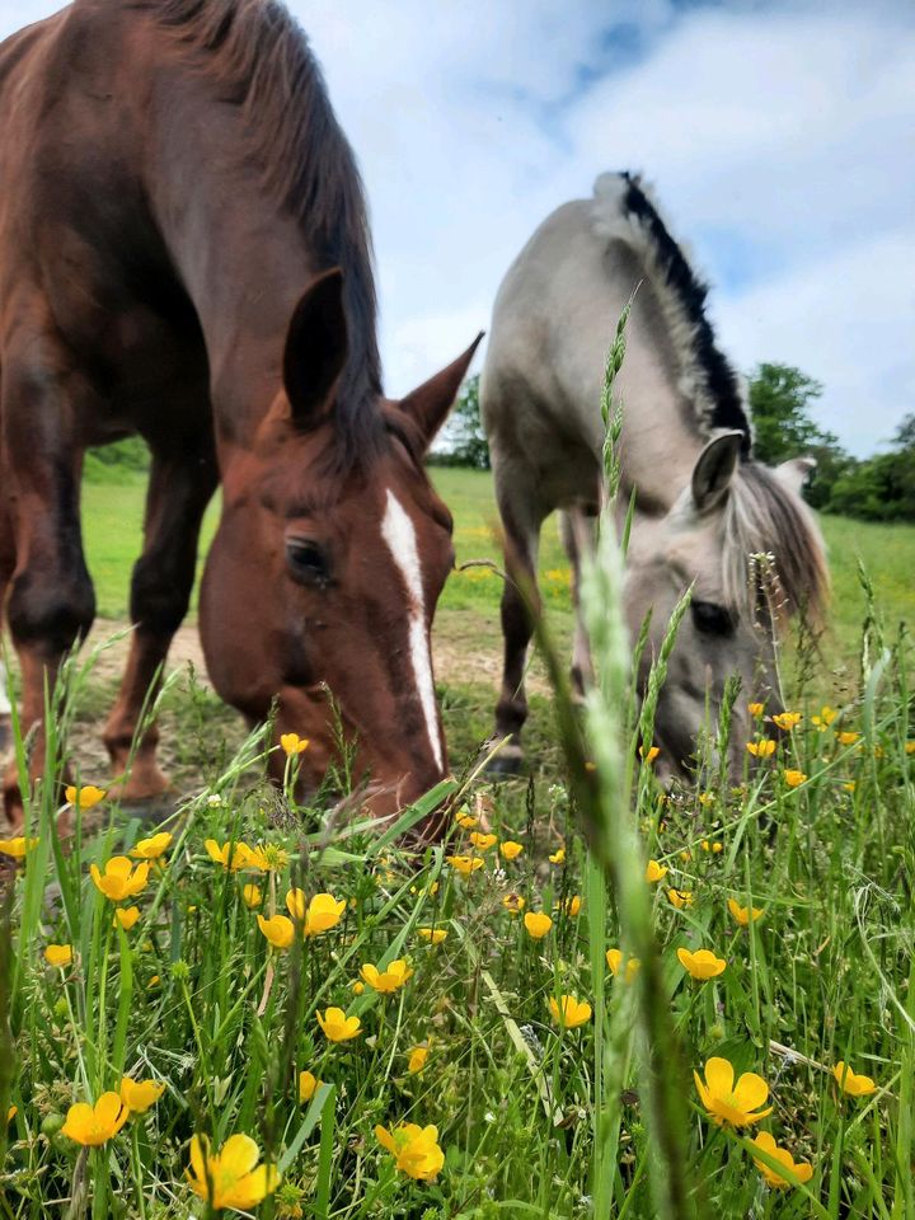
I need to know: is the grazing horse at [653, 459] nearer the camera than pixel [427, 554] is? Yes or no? no
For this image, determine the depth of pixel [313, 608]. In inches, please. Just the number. 62.8
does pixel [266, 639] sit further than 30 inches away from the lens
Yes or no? yes
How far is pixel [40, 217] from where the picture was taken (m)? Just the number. 1.945
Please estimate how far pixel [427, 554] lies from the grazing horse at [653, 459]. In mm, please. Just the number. 785
